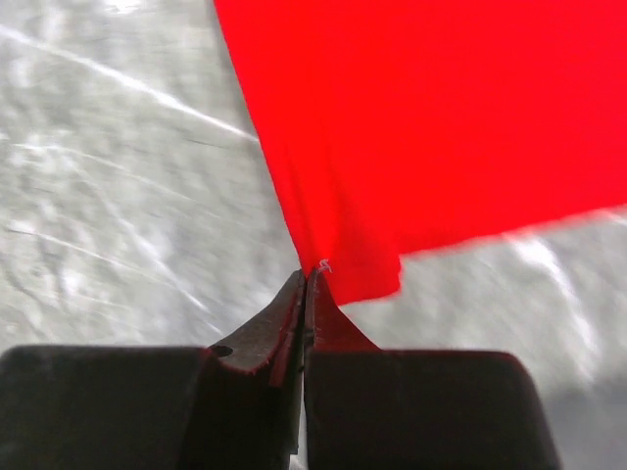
**Question:** Can you tell how far the spot at pixel (59, 419) is from the camera, in metres?
**Answer:** 0.030 m

**Question:** the depth at the spot at pixel (212, 70), in metres?
**Answer:** 0.149 m

**Question:** How far back from the lens is the spot at pixel (508, 16), in metres?
**Answer:** 0.151 m

**Question:** Depth to the spot at pixel (407, 186), please. Give it in metres.
**Answer:** 0.170 m

**Question:** Range to the spot at pixel (165, 53), in metres?
**Answer:** 0.145 m

**Question:** Roughly how far is the spot at pixel (508, 16) from the spot at pixel (212, 70) in the actual scene, in metres?
**Answer:** 0.119 m

